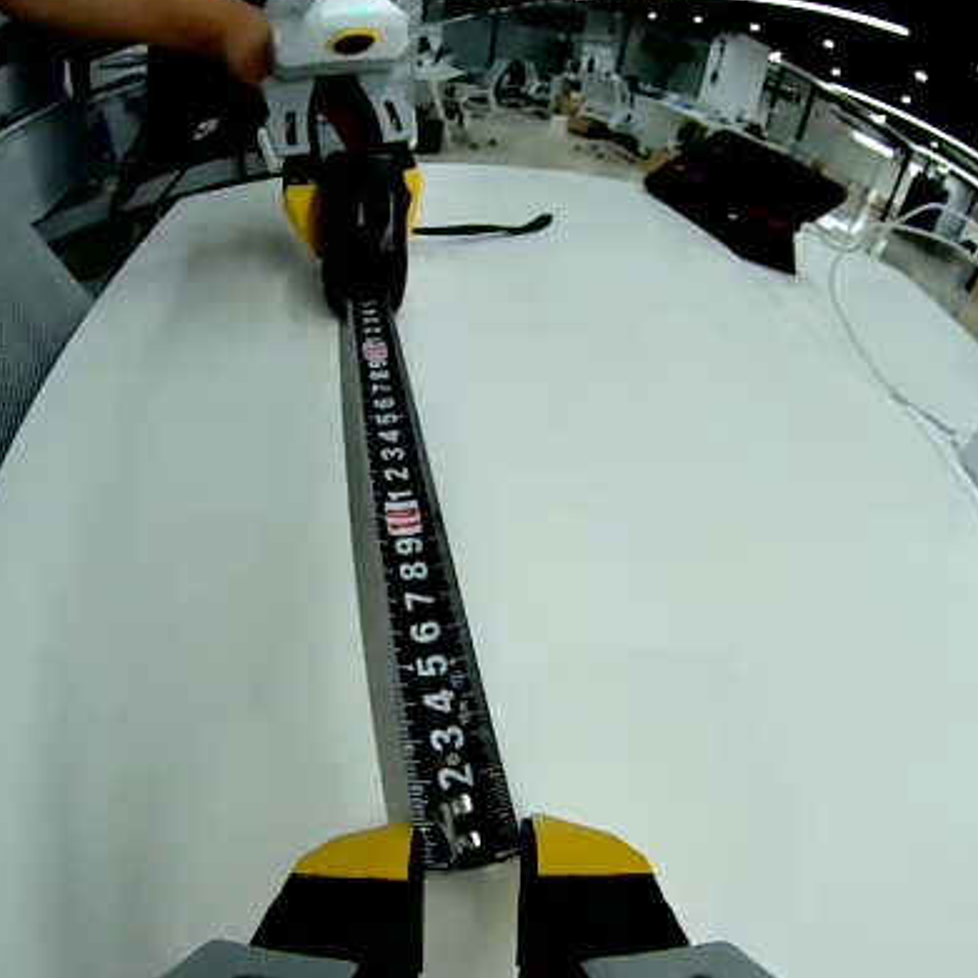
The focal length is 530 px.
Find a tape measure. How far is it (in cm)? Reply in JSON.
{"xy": [426, 686], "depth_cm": 13.9}
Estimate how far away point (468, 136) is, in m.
3.132
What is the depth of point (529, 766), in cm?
14.1
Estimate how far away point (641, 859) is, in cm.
8.4
